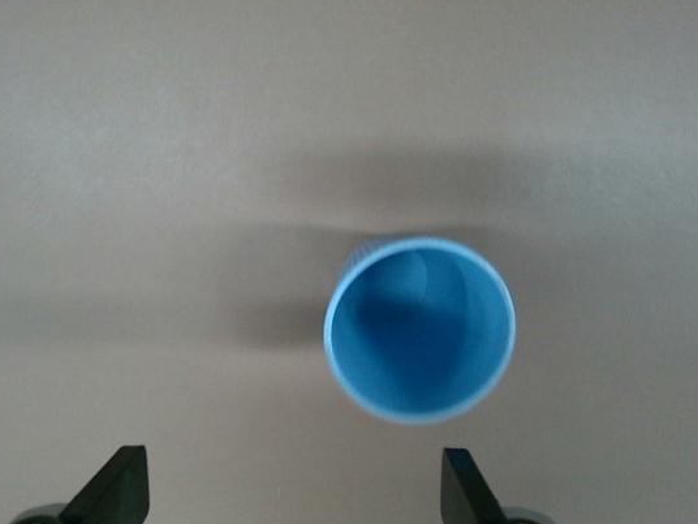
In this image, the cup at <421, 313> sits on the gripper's right.
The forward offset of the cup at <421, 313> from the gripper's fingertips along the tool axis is 5.9 in.
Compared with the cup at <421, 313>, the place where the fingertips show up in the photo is lower.
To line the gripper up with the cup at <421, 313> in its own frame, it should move 2.7 in to the right and 1.3 in up.
